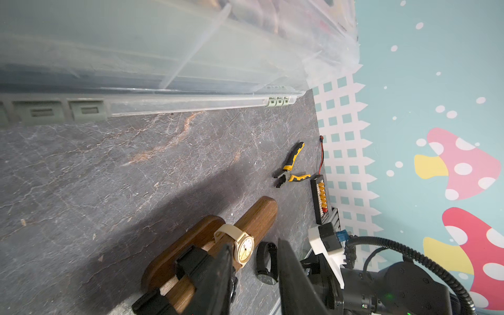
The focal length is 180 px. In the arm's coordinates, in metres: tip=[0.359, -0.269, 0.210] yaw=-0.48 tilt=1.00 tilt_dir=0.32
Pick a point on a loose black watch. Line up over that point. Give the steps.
Loose black watch: pixel (265, 261)
Where the gripper would land: (142, 215)
Offset right in the picture: about 0.226 m
Offset up in the picture: about -0.108 m
Picture right, in the arm's axes = (cos(yaw), sin(yaw)) = (cos(-0.48), sin(-0.48)) = (0.887, -0.462)
Picture up, in the arm's axes = (-sin(yaw), cos(yaw)) = (0.462, 0.887)
Move = offset right * picture right + offset up * picture up = 0.226 * (0.887, -0.462) + (-0.108) * (0.462, 0.887) = (0.151, -0.200) m
Goal = tip + move = (0.359, -0.269) + (0.151, -0.200) = (0.510, -0.469) m
Length of the move = sqrt(0.151^2 + (-0.200)^2) = 0.251 m
Lined up before the move (within 0.02 m)? 0.251 >= 0.02, so no
